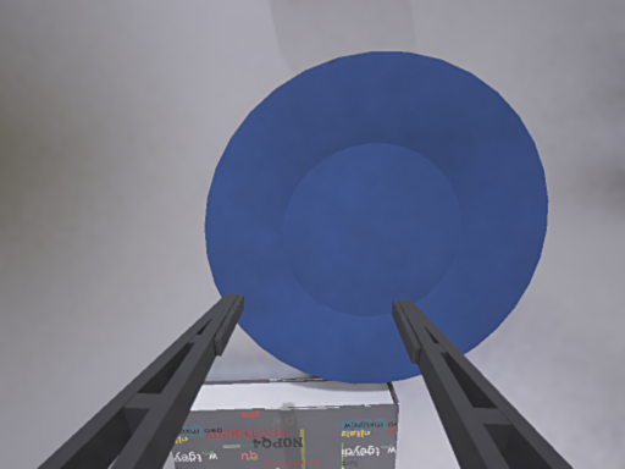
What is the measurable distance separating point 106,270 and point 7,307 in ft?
0.200

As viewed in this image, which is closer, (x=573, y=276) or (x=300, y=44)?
(x=300, y=44)

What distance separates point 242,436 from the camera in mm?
163

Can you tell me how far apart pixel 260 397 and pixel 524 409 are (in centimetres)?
16.5

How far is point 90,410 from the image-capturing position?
183 mm

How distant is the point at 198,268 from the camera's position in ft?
0.522

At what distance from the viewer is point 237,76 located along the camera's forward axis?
0.442ft

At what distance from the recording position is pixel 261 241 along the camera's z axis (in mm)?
147

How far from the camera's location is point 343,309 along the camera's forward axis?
0.163m

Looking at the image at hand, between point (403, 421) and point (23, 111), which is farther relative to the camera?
point (403, 421)

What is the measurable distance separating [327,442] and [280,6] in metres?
0.216

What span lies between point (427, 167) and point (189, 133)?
114 mm

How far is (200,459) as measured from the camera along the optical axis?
0.167 metres

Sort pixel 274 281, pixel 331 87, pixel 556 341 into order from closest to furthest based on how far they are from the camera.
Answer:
pixel 331 87 → pixel 274 281 → pixel 556 341

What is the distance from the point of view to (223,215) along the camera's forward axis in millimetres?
138

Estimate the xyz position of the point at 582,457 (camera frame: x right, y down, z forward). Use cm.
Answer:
(18.0, 14.9, 20.0)

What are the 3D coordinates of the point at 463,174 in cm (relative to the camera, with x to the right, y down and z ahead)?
(7.1, -2.8, 14.1)
